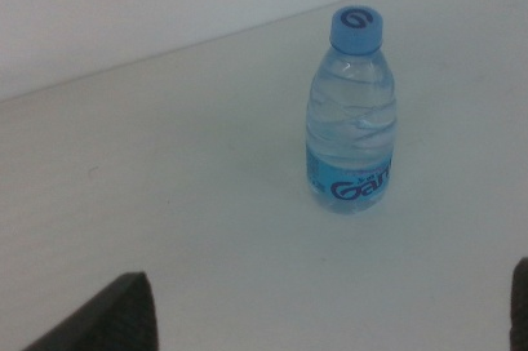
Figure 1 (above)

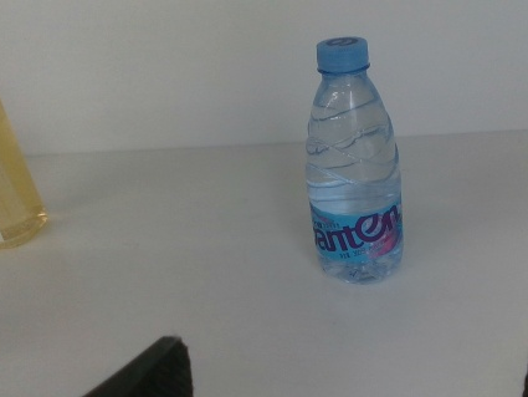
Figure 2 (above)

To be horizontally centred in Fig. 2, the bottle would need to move left.
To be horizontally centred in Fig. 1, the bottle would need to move left.
